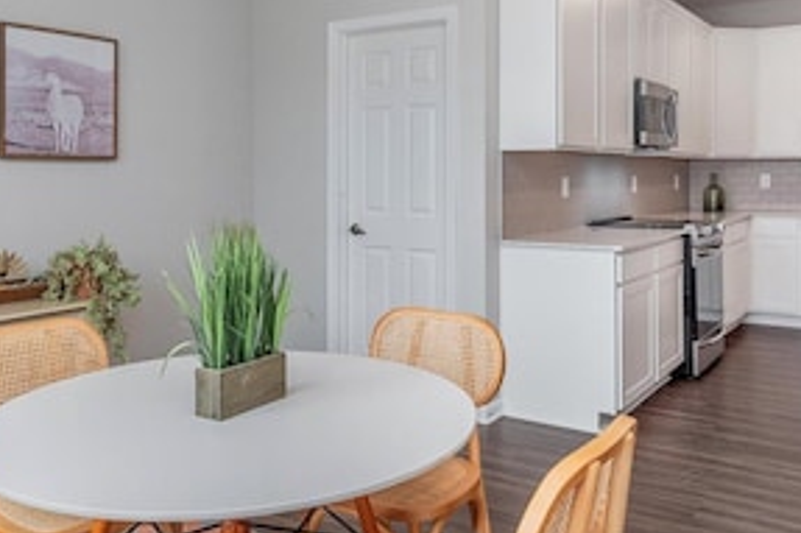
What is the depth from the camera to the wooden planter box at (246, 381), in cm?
173.6
